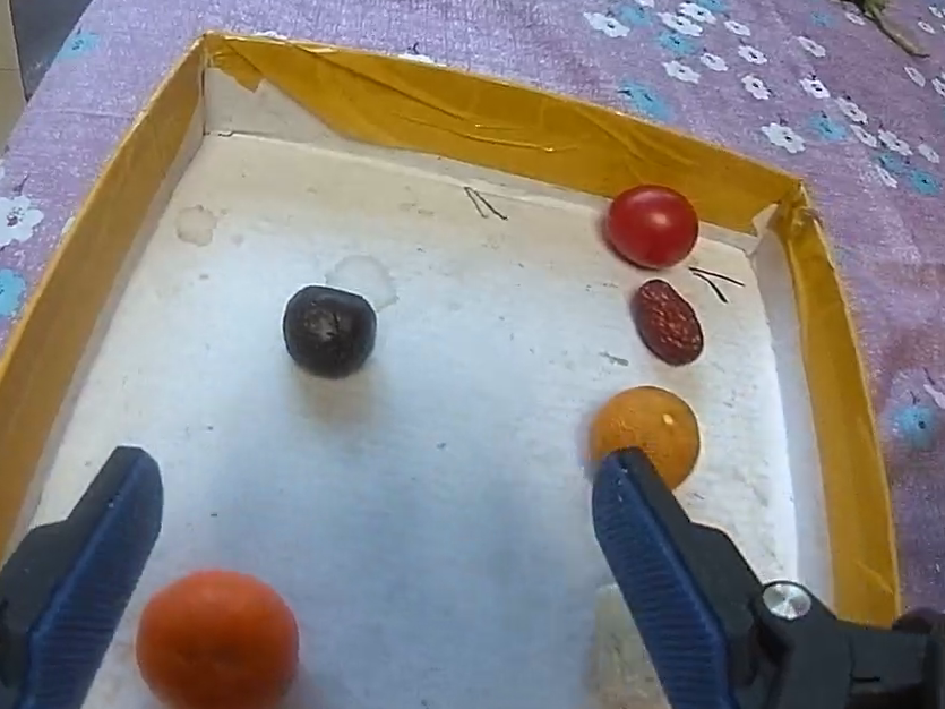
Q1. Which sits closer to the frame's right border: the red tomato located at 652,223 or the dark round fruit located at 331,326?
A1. the red tomato

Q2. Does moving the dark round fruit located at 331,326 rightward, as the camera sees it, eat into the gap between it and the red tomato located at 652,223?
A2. yes

